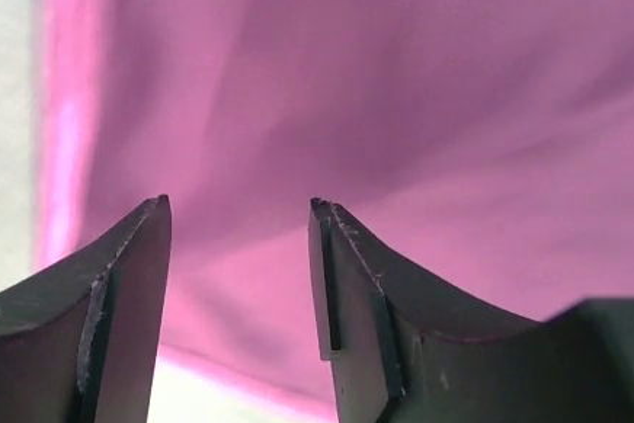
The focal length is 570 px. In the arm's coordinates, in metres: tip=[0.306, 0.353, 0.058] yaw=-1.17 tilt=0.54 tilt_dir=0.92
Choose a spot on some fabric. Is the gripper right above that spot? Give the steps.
Fabric: pixel (420, 12)
Going straight down, the gripper lands at: (277, 154)
Gap right in the image ≈ 0.039 m
Gap up in the image ≈ 0.049 m
Image right, in the arm's axes = (cos(yaw), sin(yaw)) = (cos(-1.17), sin(-1.17)) = (0.390, -0.921)
Image up, in the arm's axes = (-sin(yaw), cos(yaw)) = (0.921, 0.390)
Move = gap right · image right + gap up · image up = 0.039 · (0.390, -0.921) + 0.049 · (0.921, 0.390) = (0.060, -0.017) m
Target = tip + move = (0.306, 0.353) + (0.060, -0.017) = (0.366, 0.336) m
Length of the move = √(0.060² + (-0.017)²) = 0.062 m
Lined up (within 0.02 m)? 0.062 ≥ 0.02, so no
